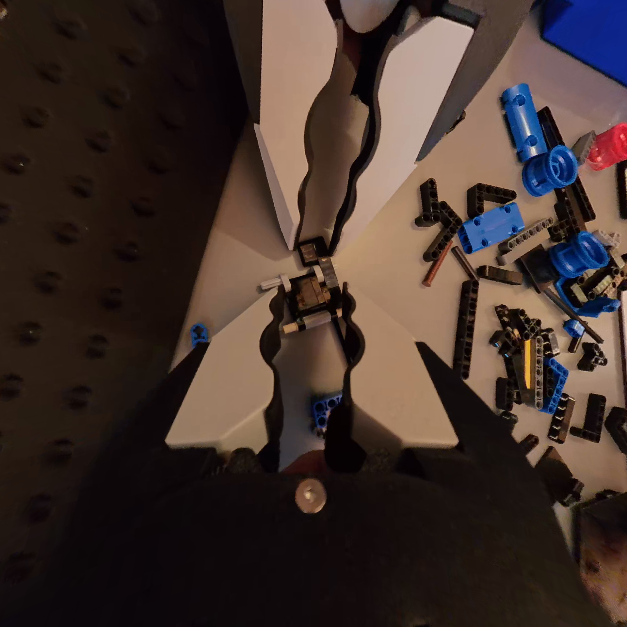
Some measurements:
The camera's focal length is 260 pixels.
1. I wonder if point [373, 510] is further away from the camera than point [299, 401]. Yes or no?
no
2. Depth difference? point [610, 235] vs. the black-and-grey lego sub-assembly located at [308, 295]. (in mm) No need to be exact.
89 millimetres
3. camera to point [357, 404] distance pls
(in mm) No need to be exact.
72 millimetres
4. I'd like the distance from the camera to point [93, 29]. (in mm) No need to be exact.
117 millimetres
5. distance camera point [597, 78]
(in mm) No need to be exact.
247 millimetres
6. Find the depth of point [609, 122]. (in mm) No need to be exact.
250 millimetres
